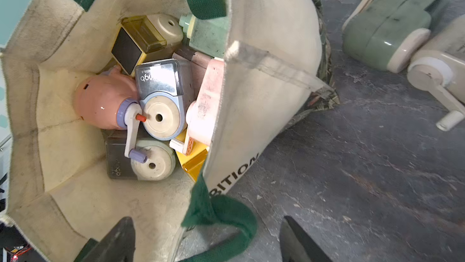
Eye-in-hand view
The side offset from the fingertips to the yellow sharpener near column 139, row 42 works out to 9 centimeters to the left.
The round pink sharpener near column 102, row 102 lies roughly 21 centimeters from the fingertips.
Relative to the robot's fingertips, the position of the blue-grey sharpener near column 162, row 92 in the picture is higher.
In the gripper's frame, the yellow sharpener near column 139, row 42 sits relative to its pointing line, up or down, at 4 centimeters up.
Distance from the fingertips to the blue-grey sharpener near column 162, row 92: 17 centimeters.
